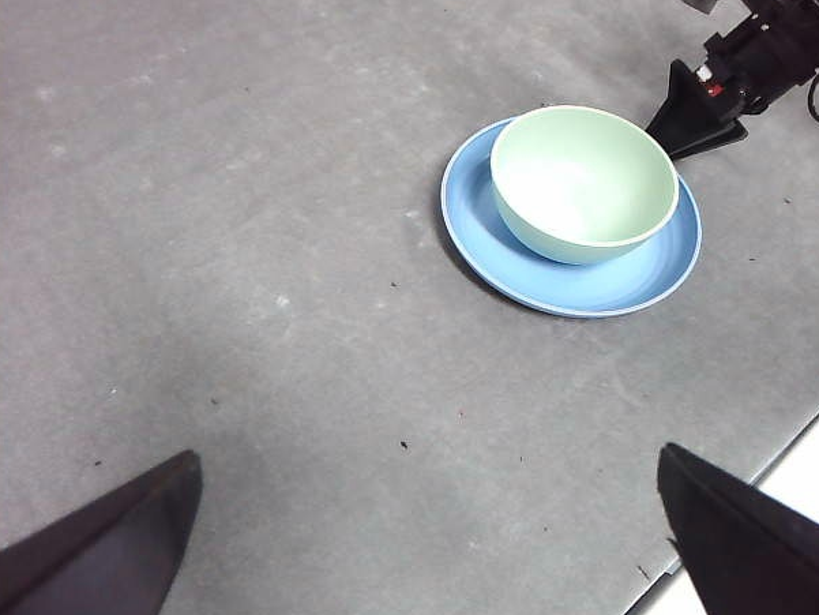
Would it be wrong to say the green bowl near (588, 186) is in the left half of the picture?
yes

To drag the blue plate near (627, 284) away from the centre of the photo, which way should it be pulled, right or left?
right

